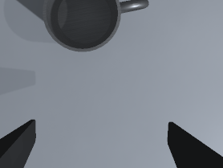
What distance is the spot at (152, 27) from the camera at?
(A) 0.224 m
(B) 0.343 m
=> B
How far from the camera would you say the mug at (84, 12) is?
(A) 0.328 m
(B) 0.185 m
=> A
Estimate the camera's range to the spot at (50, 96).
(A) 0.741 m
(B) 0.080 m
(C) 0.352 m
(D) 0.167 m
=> C
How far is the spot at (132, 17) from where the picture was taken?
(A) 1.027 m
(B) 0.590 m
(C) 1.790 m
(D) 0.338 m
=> D
